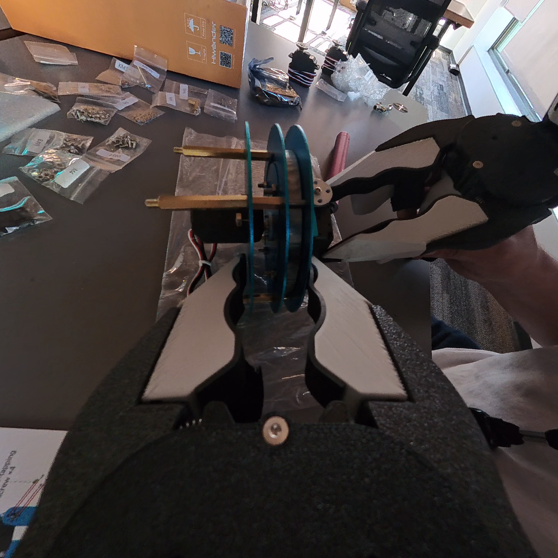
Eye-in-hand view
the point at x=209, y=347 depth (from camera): 8 cm
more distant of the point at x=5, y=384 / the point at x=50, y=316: the point at x=50, y=316
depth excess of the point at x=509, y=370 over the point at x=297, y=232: 10 cm
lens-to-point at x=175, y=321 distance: 9 cm
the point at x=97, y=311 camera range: 17 cm
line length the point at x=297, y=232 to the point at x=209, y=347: 7 cm
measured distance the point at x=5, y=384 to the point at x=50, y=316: 4 cm
